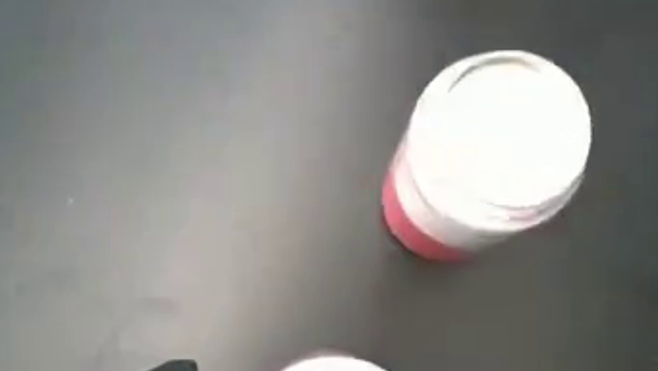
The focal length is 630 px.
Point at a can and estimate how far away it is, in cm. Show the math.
Location: (494, 147)
Edge pixels: (409, 126), (572, 195)
Apparent size = √((572 − 409)² + (195 − 126)²) = 177 px
Physical size ≈ 6.5 cm
Depth = focal length × physical size ÷ apparent size = 630 × 6.5 ÷ 177 = 23.1 cm
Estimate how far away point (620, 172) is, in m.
0.345
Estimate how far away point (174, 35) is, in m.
0.330
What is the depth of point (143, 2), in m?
0.330
